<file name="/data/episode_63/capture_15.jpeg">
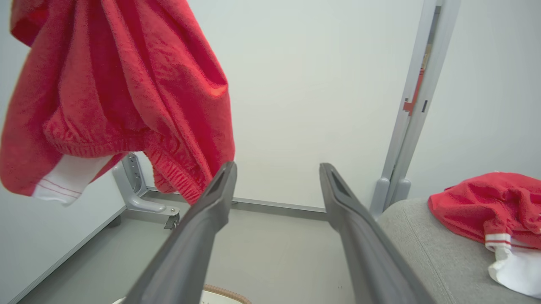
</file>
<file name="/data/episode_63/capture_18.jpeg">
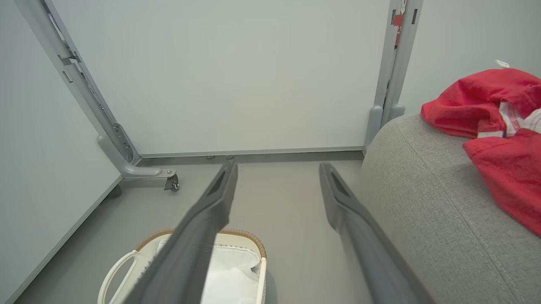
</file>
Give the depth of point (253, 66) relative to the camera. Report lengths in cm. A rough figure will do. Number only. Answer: 64
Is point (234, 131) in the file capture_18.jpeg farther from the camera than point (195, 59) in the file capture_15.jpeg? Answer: Yes.
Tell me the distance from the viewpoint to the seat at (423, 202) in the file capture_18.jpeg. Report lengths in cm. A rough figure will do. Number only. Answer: 28
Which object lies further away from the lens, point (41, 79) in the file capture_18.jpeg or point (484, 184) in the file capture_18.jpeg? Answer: point (41, 79) in the file capture_18.jpeg
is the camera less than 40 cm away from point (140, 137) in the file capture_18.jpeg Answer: No.
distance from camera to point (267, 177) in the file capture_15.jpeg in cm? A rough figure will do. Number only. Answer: 78
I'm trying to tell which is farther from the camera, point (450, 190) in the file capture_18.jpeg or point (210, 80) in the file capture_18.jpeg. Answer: point (210, 80) in the file capture_18.jpeg
